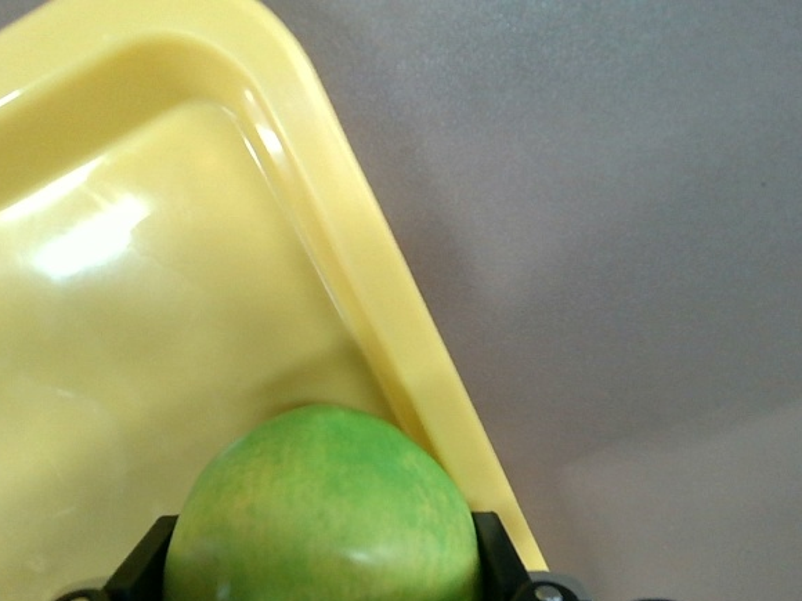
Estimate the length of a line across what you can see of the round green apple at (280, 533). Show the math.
Real span ≈ 7.0 cm
Opposite edges: (173, 533), (476, 533)
Span in the image = 476 - 173 = 303 px
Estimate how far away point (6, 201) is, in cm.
14.8
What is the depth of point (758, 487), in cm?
18.9
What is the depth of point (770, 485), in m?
0.189
